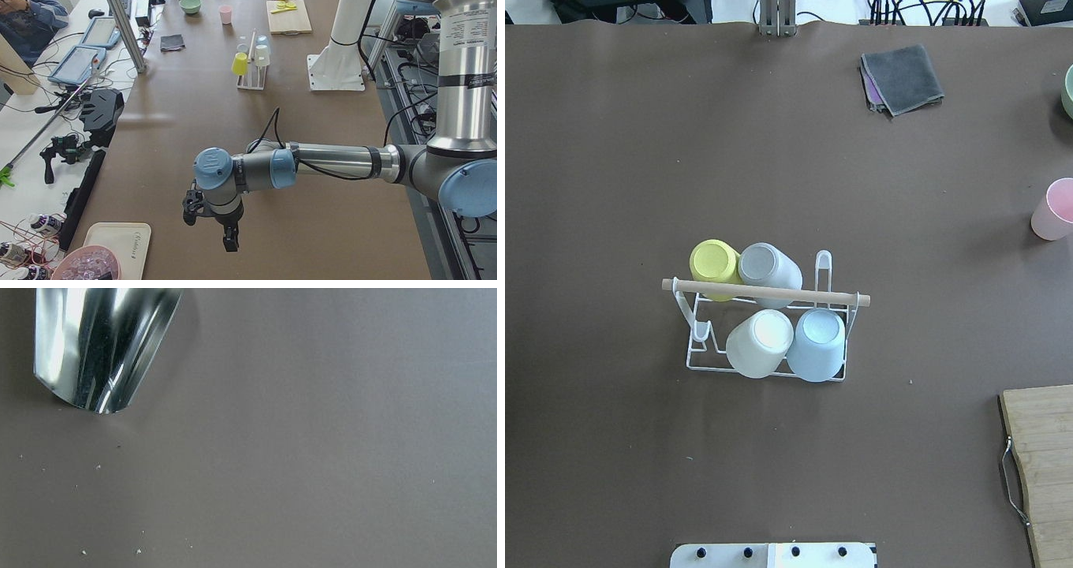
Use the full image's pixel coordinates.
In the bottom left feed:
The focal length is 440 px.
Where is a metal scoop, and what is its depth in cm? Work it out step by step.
Location: (106, 308)
Edges: (36, 313), (172, 316)
Span in pixels = sqrt((172 - 36)**2 + (316 - 313)**2) = 136 px
True span ~ 9.0 cm
Distance from the camera = focal length * true span / span in pixels = 440 * 9.0 / 136 = 29.1 cm
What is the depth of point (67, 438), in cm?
32.0
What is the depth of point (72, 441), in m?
0.320
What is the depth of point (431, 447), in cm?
32.6
